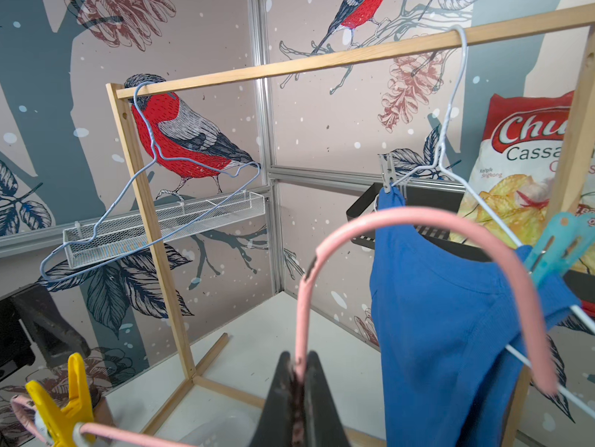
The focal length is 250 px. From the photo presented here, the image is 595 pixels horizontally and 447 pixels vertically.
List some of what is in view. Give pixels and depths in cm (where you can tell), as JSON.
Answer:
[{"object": "grey clothespin", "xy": [385, 172], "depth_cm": 38.4}, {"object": "pink hanger", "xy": [421, 219]}]

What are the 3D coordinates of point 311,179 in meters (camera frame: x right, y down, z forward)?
(0.039, -0.114, 0.693)

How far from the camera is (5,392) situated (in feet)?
1.680

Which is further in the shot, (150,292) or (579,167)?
(150,292)

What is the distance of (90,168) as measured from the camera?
0.540 m

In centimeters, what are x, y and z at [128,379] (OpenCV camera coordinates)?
(-45.4, 38.9, 67.2)

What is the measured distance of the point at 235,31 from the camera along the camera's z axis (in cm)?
69.3

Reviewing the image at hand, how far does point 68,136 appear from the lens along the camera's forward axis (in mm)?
508

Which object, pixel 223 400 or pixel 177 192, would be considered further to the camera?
pixel 177 192

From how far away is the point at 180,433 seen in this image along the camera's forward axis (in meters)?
0.498

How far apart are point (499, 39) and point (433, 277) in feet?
0.711

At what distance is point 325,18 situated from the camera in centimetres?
59.1

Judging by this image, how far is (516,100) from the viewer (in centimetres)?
38.1

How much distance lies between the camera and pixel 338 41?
1.921 ft

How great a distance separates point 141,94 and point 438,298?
48.2 cm

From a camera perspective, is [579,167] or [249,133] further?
[249,133]

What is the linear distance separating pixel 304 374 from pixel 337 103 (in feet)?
2.116

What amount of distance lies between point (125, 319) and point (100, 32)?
0.612 metres
